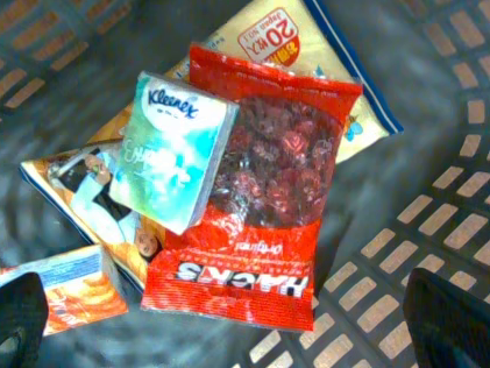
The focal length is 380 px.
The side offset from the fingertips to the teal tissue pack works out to 1 inch left.
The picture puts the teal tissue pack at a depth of 8 inches.
